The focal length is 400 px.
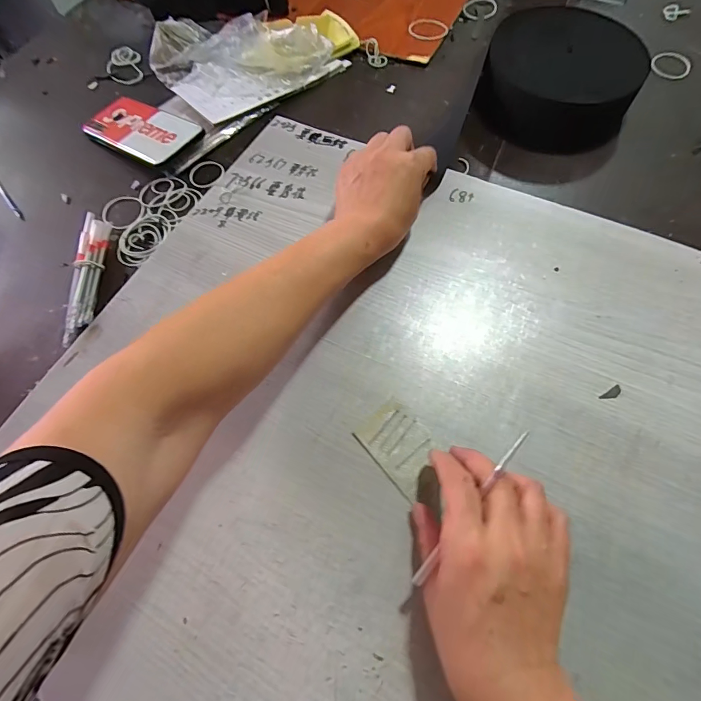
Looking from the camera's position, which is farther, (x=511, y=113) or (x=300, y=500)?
(x=511, y=113)

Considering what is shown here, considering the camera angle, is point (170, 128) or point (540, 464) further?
point (170, 128)

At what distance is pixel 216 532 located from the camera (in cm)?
29.8

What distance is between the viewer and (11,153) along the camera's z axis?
19.33 inches

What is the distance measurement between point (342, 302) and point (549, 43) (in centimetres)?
38.7

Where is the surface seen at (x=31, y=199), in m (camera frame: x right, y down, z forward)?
(-0.365, -0.173, 0.458)

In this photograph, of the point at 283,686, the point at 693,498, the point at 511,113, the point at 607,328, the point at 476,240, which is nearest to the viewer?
the point at 283,686

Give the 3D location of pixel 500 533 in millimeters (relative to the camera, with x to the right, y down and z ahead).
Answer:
(89, 108, 237)

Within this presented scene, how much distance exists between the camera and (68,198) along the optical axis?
45.1cm

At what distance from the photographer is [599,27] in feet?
1.502

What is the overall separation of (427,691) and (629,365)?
0.971 feet

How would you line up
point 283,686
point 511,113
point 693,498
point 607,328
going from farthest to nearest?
point 511,113 > point 607,328 > point 693,498 > point 283,686

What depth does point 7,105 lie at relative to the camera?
0.525 metres

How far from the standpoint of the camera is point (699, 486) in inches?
11.92

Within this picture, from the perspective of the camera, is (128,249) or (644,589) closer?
(644,589)

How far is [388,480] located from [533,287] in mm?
226

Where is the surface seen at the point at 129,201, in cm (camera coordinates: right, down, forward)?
(-24.7, -16.6, 44.7)

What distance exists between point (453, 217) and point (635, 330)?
0.200 meters

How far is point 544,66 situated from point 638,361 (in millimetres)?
337

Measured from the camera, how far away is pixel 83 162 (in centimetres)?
49.6

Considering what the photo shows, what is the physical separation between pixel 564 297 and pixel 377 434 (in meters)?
0.220

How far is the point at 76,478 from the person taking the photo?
0.180 meters

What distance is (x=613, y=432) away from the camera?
0.322 metres
